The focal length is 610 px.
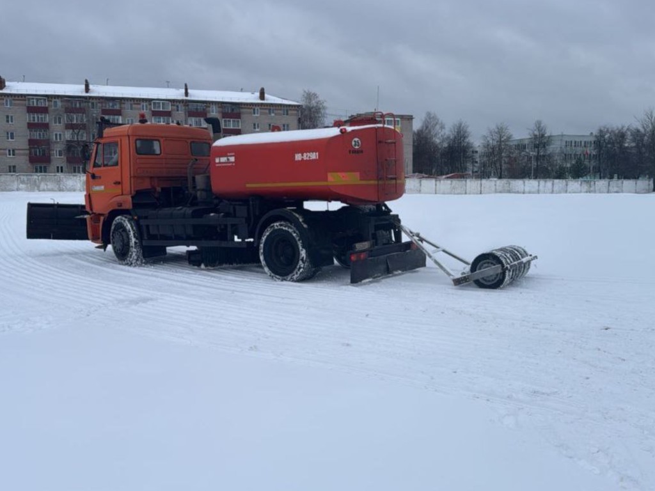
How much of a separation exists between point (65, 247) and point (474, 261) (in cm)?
1202

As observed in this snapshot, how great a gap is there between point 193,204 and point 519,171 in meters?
68.6

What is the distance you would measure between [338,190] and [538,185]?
43.2 m

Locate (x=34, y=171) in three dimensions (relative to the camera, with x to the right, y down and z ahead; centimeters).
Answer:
(-3554, -905, 7462)

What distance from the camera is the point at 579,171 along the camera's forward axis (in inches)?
2879

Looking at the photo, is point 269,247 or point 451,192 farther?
point 451,192

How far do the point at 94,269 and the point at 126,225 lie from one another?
1155mm

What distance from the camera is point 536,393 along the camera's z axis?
4.97 m

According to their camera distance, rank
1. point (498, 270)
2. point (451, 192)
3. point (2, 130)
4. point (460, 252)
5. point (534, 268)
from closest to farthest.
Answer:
point (498, 270)
point (534, 268)
point (460, 252)
point (451, 192)
point (2, 130)

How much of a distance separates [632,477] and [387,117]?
7783mm

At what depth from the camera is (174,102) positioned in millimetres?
75000

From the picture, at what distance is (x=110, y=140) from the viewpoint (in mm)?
13047

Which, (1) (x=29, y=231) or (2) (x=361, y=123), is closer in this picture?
(2) (x=361, y=123)

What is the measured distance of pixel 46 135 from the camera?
74.9 m

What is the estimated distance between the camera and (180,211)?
12.2 meters

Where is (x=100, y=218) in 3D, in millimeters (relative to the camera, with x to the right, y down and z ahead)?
(-5108, -612, 13844)

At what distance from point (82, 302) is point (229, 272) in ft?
11.8

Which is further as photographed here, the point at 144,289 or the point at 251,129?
the point at 251,129

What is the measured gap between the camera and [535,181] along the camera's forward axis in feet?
163

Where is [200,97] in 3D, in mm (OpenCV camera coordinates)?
(-15819, -18449, 76562)

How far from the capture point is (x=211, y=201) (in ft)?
40.0

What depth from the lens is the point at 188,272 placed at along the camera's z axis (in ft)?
39.5

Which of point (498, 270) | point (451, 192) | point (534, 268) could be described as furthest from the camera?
point (451, 192)
